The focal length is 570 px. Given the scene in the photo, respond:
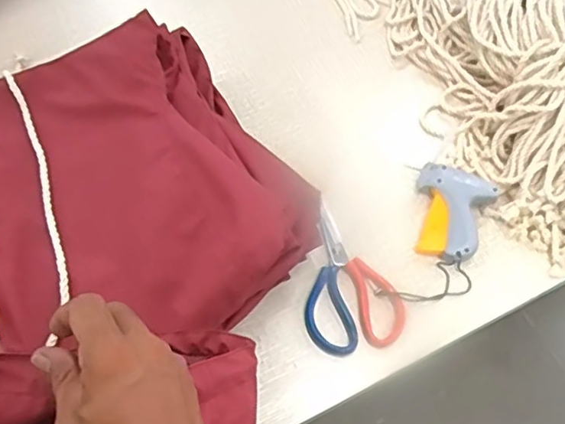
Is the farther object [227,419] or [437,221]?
[437,221]

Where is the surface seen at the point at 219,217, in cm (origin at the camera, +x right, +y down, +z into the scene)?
(-6.0, 0.6, 53.9)

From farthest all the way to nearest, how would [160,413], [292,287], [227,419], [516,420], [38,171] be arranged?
[516,420], [292,287], [38,171], [227,419], [160,413]

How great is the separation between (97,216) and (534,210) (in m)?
0.489

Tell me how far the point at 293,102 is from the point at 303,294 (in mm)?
280

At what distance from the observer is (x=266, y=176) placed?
23.59 inches

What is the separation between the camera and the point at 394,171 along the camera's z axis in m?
0.732

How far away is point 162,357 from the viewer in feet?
1.045

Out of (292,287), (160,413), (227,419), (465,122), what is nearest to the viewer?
(160,413)

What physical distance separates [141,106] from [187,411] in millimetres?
375

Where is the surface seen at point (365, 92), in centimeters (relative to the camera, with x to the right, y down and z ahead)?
(11.4, -16.0, 79.2)

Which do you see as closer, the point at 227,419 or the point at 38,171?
the point at 227,419

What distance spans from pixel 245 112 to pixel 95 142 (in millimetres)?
241

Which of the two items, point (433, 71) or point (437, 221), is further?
point (433, 71)

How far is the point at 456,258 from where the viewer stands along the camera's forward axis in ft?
2.139

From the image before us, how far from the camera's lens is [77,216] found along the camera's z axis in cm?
54.4

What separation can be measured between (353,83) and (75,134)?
38.7 cm

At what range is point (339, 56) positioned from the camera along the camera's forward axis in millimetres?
822

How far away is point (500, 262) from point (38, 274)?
50.1 centimetres

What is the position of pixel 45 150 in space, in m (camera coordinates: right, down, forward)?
(-0.244, -0.062, 0.593)

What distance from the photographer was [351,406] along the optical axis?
1287mm

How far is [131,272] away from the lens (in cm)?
52.6

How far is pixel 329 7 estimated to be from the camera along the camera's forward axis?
0.857 m
